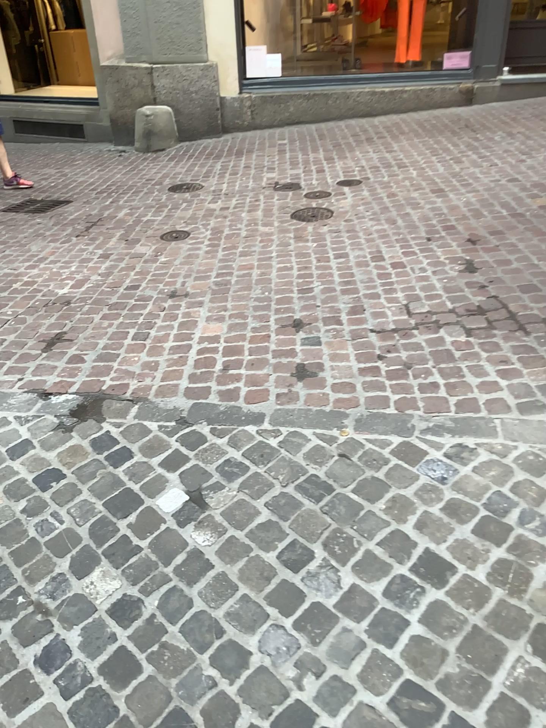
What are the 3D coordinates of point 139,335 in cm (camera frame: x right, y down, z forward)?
(-61, -9, 277)

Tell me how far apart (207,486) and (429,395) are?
0.87 m

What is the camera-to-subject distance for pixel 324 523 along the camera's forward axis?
1.74 m

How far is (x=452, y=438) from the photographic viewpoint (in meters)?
1.98

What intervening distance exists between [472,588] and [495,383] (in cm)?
89

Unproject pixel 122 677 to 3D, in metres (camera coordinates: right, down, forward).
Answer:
(-0.35, 0.76, 1.43)

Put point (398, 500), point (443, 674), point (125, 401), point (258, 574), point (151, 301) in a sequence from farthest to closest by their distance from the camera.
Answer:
point (151, 301) → point (125, 401) → point (398, 500) → point (258, 574) → point (443, 674)

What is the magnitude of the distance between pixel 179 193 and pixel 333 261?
6.73 feet

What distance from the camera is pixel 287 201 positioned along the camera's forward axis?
4.39 m

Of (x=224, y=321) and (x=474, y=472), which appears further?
(x=224, y=321)

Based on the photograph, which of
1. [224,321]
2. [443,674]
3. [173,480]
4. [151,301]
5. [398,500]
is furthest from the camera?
[151,301]

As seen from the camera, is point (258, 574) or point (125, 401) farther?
point (125, 401)

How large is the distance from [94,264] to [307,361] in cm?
179

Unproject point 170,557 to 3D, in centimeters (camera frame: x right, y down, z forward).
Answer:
(-28, 57, 169)

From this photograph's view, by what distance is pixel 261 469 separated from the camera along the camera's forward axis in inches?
76.3

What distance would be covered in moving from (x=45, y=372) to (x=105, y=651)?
1.37 metres

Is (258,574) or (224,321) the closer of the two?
(258,574)

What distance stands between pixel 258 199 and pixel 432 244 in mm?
1574

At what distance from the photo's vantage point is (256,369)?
8.01 ft

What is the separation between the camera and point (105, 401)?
92.0 inches

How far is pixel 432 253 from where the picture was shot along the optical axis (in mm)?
3332

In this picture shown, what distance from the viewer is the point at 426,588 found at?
1.54 m

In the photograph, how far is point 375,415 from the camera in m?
2.12
